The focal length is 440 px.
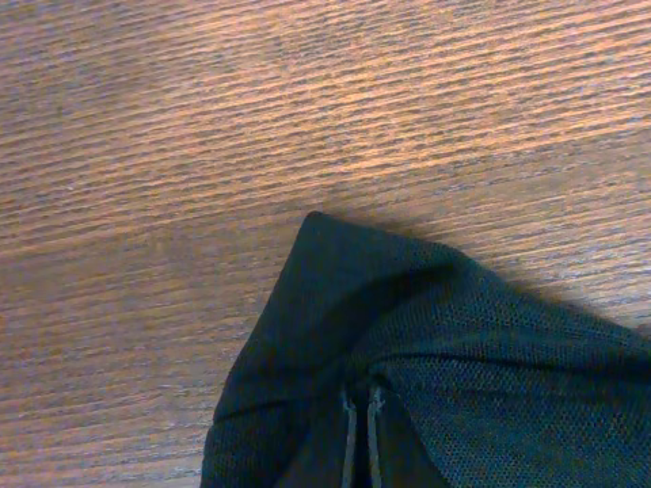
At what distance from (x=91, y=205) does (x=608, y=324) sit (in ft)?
0.438

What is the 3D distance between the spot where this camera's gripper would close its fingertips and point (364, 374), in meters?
0.011

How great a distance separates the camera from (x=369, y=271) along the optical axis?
0.340ft

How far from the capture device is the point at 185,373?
0.116m

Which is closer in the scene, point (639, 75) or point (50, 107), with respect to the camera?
point (639, 75)

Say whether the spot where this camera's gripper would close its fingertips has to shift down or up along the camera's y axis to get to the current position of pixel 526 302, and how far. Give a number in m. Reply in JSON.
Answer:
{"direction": "up", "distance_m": 0.020}

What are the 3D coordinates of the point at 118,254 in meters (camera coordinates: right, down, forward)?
(-0.054, 0.003, 0.122)

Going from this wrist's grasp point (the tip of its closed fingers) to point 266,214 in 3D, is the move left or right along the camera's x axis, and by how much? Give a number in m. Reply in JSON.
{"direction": "left", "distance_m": 0.023}

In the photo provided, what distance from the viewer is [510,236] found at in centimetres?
10.0

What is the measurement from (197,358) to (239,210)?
3.9 cm

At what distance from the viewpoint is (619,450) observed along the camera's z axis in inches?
3.60

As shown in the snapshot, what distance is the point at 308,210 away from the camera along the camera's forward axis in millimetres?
111

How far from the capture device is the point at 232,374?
0.112m

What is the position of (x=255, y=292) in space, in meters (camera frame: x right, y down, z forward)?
(-0.017, 0.012, 0.113)

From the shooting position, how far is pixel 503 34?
103 millimetres

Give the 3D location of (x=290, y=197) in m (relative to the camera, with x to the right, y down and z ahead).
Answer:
(-0.008, -0.012, 0.112)

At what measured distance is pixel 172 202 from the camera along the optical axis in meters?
0.119

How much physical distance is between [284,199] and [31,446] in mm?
95

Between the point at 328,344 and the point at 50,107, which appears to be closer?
the point at 328,344

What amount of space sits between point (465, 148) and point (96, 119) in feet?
0.325

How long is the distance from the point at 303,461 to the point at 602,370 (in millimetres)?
72

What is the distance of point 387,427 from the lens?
0.227ft

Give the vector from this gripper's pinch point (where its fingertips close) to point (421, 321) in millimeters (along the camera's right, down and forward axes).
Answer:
(14, -16, 7)

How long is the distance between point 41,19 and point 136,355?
0.322ft

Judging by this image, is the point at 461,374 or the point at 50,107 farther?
the point at 50,107
